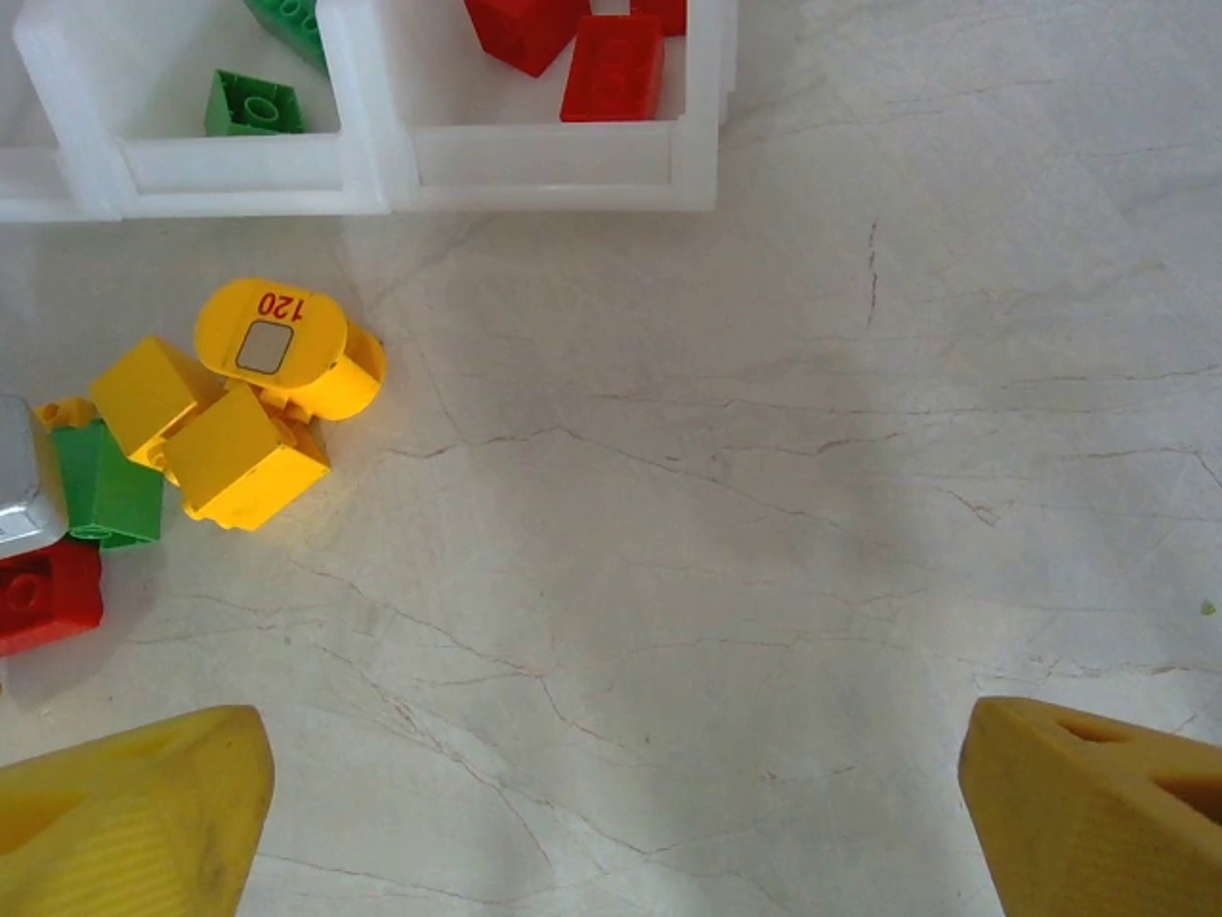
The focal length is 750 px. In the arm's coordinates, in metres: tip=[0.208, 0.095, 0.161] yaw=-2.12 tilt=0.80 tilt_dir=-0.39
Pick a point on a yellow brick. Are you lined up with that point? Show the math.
Yellow brick: pixel (239, 463)
Going straight down, the gripper lands at: (690, 726)
Gap right in the image ~ -0.147 m
Gap up in the image ~ 0.086 m
Image right, in the arm's axes = (cos(yaw), sin(yaw)) = (cos(-2.12), sin(-2.12)) = (-0.522, -0.853)
Image up, in the arm's axes = (-sin(yaw), cos(yaw)) = (0.853, -0.522)
Move = gap right * image right + gap up * image up = -0.147 * (-0.522, -0.853) + 0.086 * (0.853, -0.522) = (0.150, 0.080) m
New position = tip + move = (0.208, 0.095) + (0.150, 0.080) = (0.358, 0.175) m
Distance to move = sqrt(0.150**2 + 0.080**2) = 0.170 m
Lined up (within 0.02 m)? 0.170 >= 0.02, so no
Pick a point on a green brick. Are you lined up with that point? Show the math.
Green brick: pixel (111, 491)
Going straight down, the gripper lands at: (690, 726)
Gap right in the image ~ -0.203 m
Gap up in the image ~ 0.080 m
Image right, in the arm's axes = (cos(yaw), sin(yaw)) = (cos(-2.12), sin(-2.12)) = (-0.522, -0.853)
Image up, in the arm's axes = (-sin(yaw), cos(yaw)) = (0.853, -0.522)
Move = gap right * image right + gap up * image up = -0.203 * (-0.522, -0.853) + 0.080 * (0.853, -0.522) = (0.174, 0.131) m
New position = tip + move = (0.208, 0.095) + (0.174, 0.131) = (0.382, 0.226) m
Distance to move = sqrt(0.174**2 + 0.131**2) = 0.218 m
Lined up (within 0.02 m)? 0.218 >= 0.02, so no
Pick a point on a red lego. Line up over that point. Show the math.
Red lego: pixel (621, 48)
Going straight down, the gripper lands at: (690, 726)
Gap right in the image ~ -0.013 m
Gap up in the image ~ 0.239 m
Image right, in the arm's axes = (cos(yaw), sin(yaw)) = (cos(-2.12), sin(-2.12)) = (-0.522, -0.853)
Image up, in the arm's axes = (-sin(yaw), cos(yaw)) = (0.853, -0.522)
Move = gap right * image right + gap up * image up = -0.013 * (-0.522, -0.853) + 0.239 * (0.853, -0.522) = (0.211, -0.114) m
New position = tip + move = (0.208, 0.095) + (0.211, -0.114) = (0.419, -0.019) m
Distance to move = sqrt(0.211**2 + (-0.114)**2) = 0.240 m
Lined up before moving (within 0.02 m)? 0.240 >= 0.02, so no
